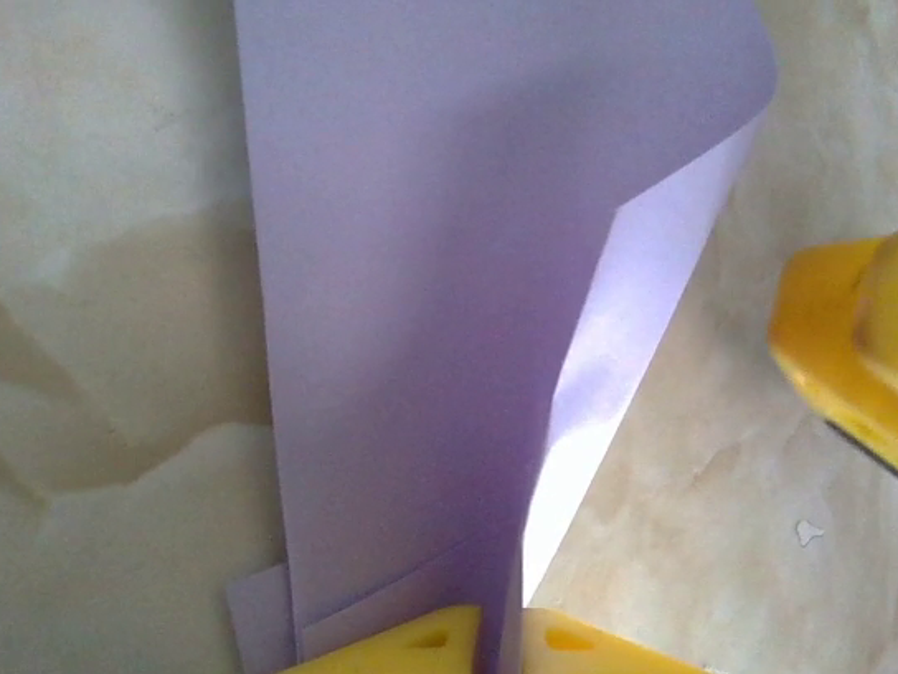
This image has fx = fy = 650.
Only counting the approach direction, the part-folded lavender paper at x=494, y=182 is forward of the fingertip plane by 0.034 metres.
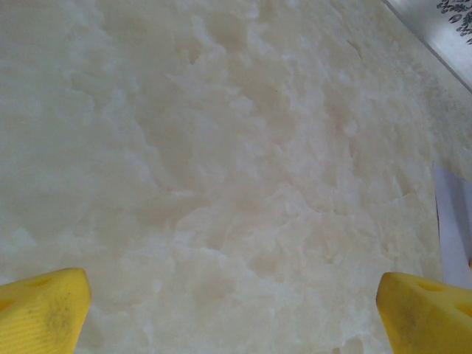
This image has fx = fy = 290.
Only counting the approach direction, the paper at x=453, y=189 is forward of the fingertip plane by 0.288 metres.
